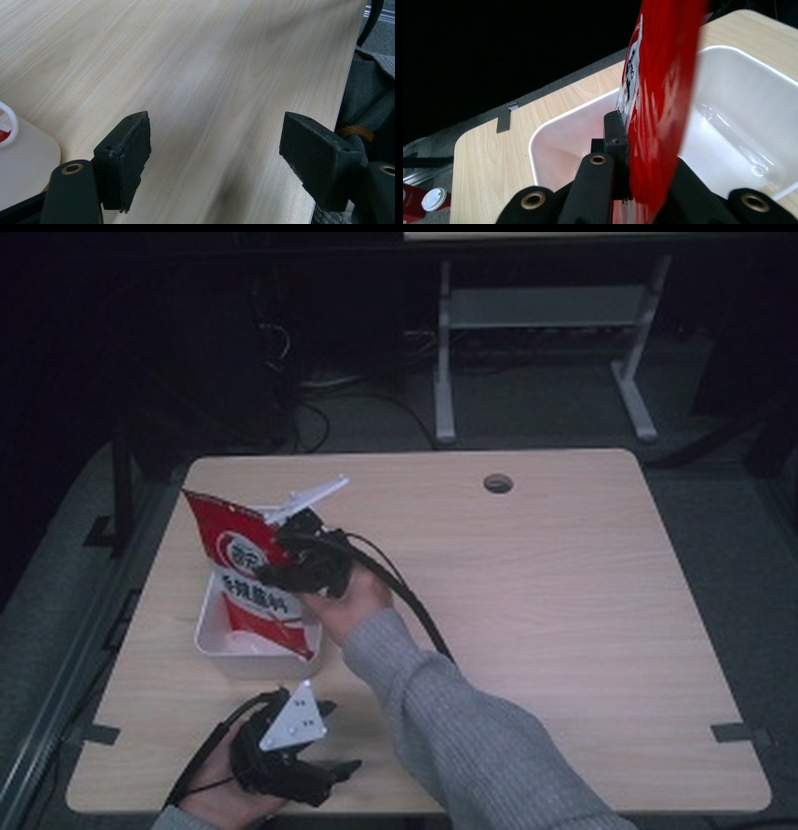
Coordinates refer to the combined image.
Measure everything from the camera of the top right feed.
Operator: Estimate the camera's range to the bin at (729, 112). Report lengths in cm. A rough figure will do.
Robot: ~25 cm
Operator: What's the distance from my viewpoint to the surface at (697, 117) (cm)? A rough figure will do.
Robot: ~28 cm
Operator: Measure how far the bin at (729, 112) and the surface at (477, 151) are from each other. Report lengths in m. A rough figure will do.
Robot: ~0.37 m
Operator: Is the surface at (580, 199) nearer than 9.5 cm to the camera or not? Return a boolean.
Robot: true
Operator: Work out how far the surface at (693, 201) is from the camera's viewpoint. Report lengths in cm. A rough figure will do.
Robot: ~5 cm
